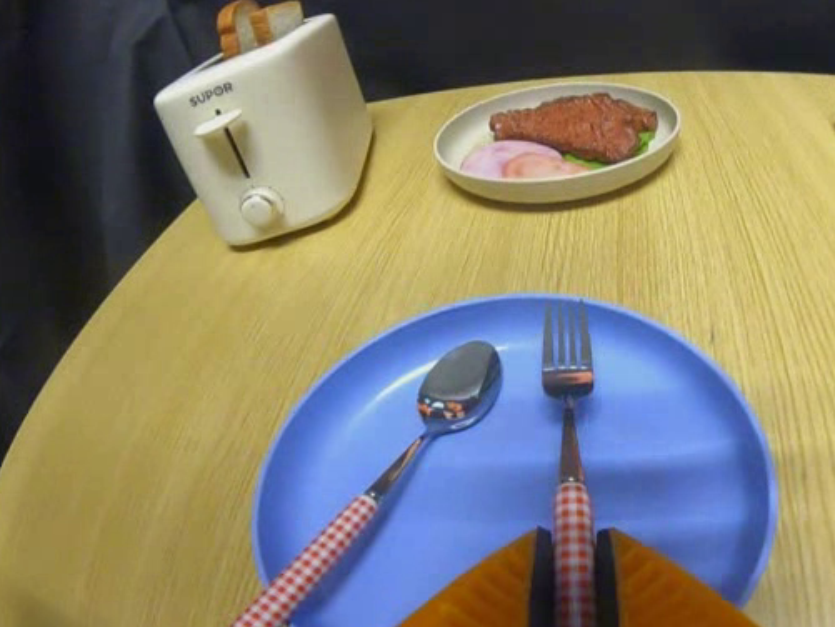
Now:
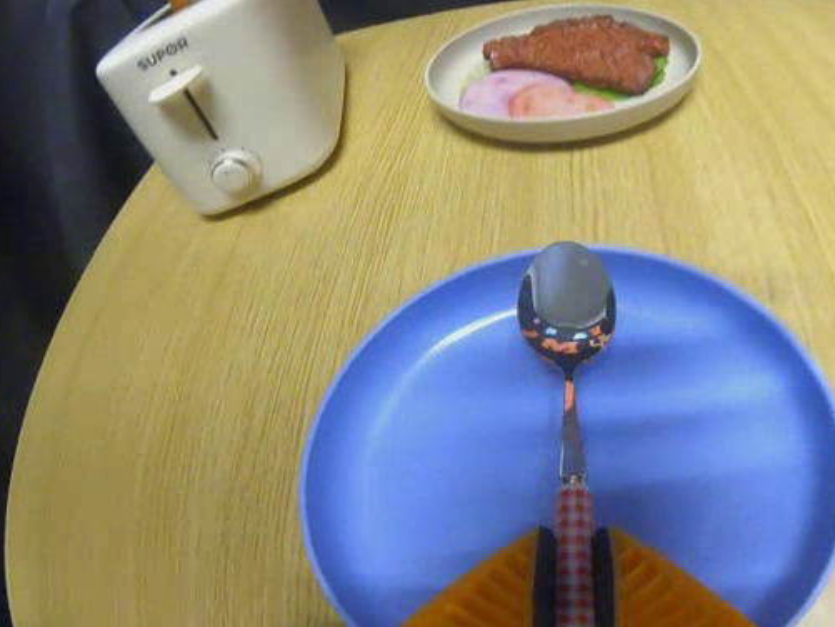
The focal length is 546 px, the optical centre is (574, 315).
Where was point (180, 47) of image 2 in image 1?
[226, 90]
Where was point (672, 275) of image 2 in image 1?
[620, 320]
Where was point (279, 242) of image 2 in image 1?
[290, 274]
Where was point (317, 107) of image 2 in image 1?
[338, 157]
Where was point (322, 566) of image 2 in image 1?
[259, 533]
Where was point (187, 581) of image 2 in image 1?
[147, 549]
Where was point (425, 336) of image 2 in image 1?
[401, 360]
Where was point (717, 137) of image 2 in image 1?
[686, 202]
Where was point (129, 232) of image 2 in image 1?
[162, 257]
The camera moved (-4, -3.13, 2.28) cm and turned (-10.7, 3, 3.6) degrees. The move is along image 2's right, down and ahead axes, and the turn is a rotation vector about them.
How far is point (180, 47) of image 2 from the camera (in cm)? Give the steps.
Match in image 1: (226, 90)
Lens distortion: too large to triangulate
Estimated depth ~ 21.7 cm
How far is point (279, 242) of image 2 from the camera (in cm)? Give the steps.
Match in image 1: (290, 274)
Lens distortion: too large to triangulate
Estimated depth ~ 32.1 cm
